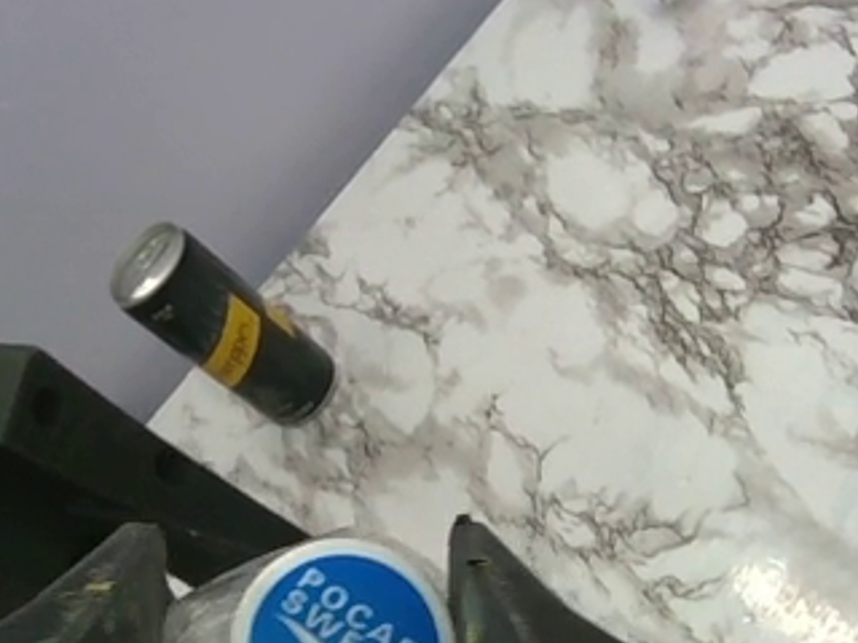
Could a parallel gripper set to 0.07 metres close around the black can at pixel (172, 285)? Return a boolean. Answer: true
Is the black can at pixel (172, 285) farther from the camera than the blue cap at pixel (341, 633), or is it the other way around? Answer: the black can
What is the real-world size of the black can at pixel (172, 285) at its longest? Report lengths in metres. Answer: ~0.151 metres
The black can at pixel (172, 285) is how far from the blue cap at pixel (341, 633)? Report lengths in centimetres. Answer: ~44.8 centimetres
